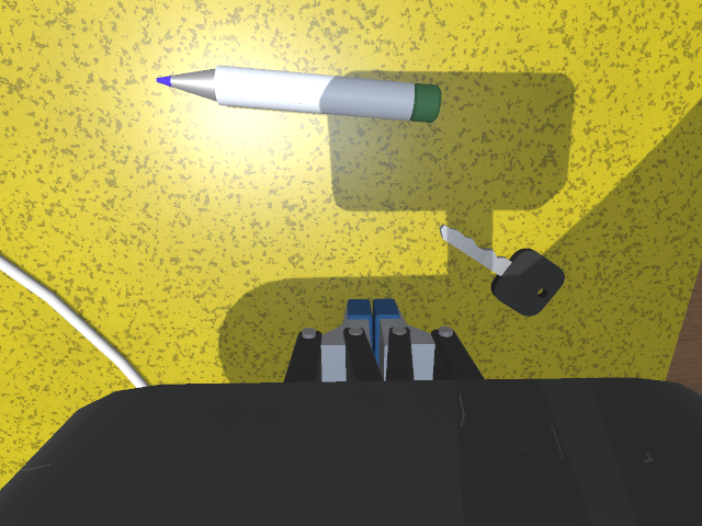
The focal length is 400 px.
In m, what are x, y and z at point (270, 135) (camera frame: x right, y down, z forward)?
(-0.028, -0.044, 0.137)

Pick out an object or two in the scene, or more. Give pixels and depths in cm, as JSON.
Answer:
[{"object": "marker", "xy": [312, 93], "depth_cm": 12.3}, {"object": "key", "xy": [513, 274], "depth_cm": 15.5}]

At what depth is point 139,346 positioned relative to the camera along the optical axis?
15.9 centimetres

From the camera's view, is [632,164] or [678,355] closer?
[632,164]

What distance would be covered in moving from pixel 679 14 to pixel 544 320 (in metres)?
0.116

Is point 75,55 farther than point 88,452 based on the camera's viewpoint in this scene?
Yes

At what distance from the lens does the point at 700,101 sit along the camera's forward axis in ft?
0.468

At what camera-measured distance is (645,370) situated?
0.585ft

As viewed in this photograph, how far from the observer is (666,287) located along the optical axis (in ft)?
0.544

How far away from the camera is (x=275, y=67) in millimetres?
131

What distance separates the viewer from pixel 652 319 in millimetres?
170

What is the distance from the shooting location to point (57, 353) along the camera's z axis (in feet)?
0.517

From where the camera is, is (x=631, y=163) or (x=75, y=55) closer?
(x=75, y=55)

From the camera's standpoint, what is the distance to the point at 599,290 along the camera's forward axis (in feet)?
0.539

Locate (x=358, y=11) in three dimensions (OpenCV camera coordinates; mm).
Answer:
(2, -80, 127)

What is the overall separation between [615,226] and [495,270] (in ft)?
0.166

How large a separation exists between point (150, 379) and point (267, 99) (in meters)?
0.121
